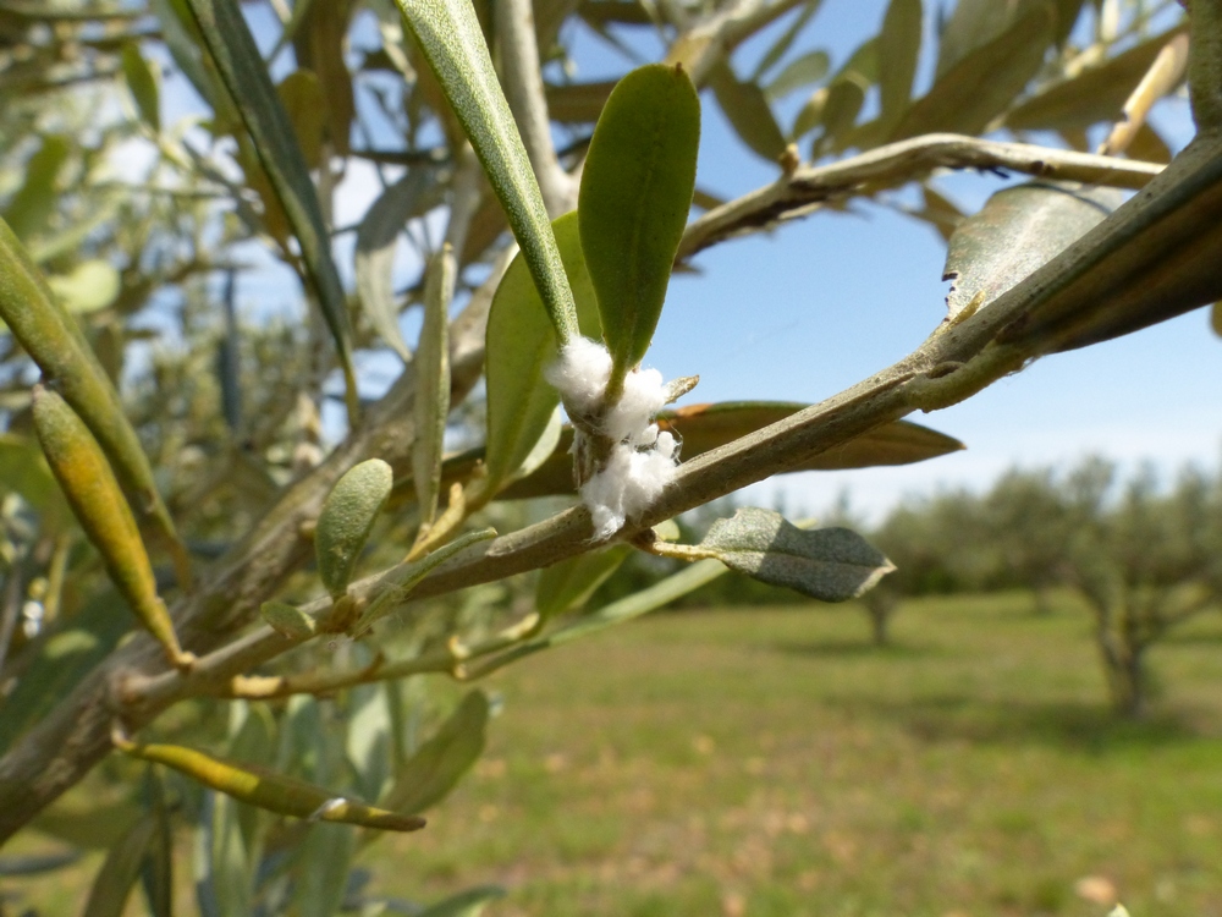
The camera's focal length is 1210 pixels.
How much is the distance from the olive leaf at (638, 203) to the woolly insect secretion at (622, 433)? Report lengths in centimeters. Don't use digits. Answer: Three centimetres
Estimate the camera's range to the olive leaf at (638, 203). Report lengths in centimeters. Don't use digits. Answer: Fourteen centimetres
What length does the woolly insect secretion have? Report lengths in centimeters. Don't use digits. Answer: Two centimetres
